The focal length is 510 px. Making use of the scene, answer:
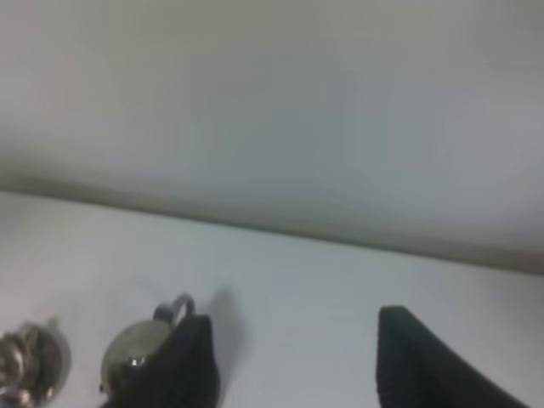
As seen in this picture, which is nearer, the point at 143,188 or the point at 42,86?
the point at 42,86

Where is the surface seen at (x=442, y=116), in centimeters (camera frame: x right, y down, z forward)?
(14.4, -7.6, 43.2)

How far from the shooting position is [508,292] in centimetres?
51.4

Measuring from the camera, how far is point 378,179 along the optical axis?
0.529 m

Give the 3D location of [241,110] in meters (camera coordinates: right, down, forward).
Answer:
(-0.027, -0.093, 0.488)

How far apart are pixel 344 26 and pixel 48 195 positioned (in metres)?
0.519

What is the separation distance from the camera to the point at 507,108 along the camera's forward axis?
1.339ft

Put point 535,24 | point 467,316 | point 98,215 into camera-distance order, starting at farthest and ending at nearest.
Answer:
point 98,215
point 467,316
point 535,24

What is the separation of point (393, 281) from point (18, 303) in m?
0.417

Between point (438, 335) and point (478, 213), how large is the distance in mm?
136

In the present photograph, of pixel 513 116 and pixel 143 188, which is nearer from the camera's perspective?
pixel 513 116

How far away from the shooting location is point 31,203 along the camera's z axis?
66.8 centimetres

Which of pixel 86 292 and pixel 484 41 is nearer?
pixel 484 41

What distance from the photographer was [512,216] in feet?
1.742

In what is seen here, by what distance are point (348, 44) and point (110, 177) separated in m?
0.380

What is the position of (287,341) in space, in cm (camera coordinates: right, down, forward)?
(1.7, 13.4, 51.4)

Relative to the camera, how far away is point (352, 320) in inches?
20.41

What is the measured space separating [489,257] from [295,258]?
0.232 m

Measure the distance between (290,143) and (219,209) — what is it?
184 millimetres

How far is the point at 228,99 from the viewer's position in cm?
47.9

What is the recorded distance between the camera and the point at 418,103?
0.425 metres

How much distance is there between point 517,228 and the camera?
546mm

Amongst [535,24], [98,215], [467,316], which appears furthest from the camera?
[98,215]
